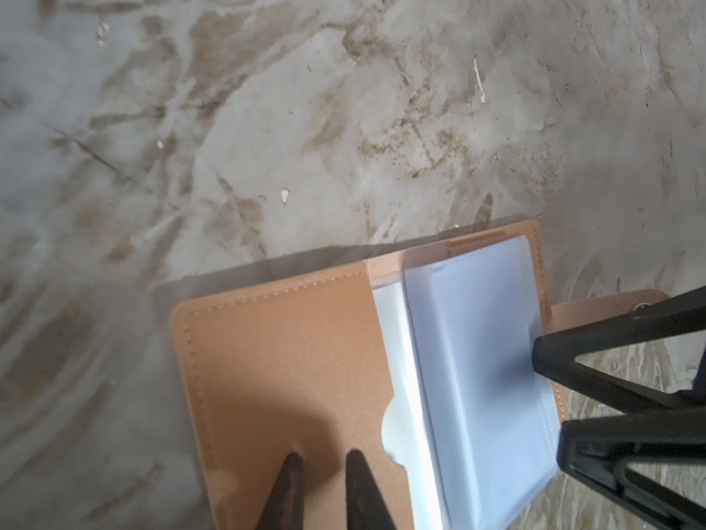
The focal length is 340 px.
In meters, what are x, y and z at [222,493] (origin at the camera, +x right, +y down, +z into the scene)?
(-0.034, 0.055, 0.083)

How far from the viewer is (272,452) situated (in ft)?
0.295

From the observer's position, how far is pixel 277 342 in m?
0.093

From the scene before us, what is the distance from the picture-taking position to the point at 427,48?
0.145 m

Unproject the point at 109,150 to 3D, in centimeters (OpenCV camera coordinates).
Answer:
(-6.1, -2.7, 8.1)

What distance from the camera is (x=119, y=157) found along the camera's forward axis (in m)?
0.082

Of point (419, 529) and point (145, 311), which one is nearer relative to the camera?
point (145, 311)

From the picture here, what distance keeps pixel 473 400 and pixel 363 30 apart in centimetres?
13.3

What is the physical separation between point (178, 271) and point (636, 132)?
0.293m

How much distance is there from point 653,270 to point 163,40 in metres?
0.301

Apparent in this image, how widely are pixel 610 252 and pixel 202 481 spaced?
23.9cm

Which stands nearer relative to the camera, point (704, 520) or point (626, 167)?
point (704, 520)

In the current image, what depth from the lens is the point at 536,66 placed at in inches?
7.35

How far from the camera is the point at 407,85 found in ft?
0.450

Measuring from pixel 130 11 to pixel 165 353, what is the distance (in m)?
0.085

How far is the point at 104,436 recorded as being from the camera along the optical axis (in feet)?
0.245

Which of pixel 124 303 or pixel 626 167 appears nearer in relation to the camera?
pixel 124 303

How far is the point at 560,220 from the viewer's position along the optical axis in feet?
0.617

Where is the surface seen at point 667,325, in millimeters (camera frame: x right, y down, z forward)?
(116, 22, 136)

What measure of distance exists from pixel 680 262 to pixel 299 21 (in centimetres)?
31.0

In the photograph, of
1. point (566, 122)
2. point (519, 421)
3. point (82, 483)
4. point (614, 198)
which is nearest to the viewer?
point (82, 483)

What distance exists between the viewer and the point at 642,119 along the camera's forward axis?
0.250 metres

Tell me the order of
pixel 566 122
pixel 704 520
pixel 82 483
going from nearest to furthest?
pixel 82 483 < pixel 704 520 < pixel 566 122
